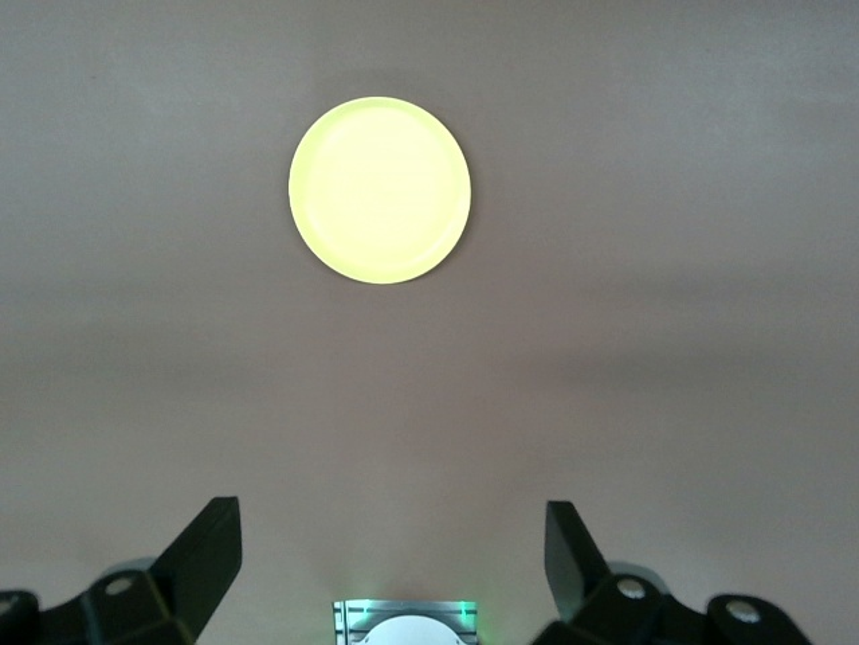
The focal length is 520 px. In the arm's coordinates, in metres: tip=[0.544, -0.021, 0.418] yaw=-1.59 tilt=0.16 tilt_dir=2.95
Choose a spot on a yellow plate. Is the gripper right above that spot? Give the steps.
Yellow plate: at (380, 184)
Spot straight below the gripper: (428, 276)
Error right in the image ≈ -0.048 m
Error up in the image ≈ 0.098 m
Image right, in the arm's axes = (cos(yaw), sin(yaw)) = (cos(-1.59), sin(-1.59)) = (-0.019, -1.000)
Image up, in the arm's axes = (-sin(yaw), cos(yaw)) = (1.000, -0.019)
Move = error right · image right + error up · image up = -0.048 · (-0.019, -1.000) + 0.098 · (1.000, -0.019) = (0.099, 0.046) m
New position = tip + move = (0.544, -0.021) + (0.099, 0.046) = (0.643, 0.025) m
Distance to move = √(0.099² + 0.046²) = 0.109 m
Lined up (within 0.02 m)? 0.109 ≥ 0.02, so no
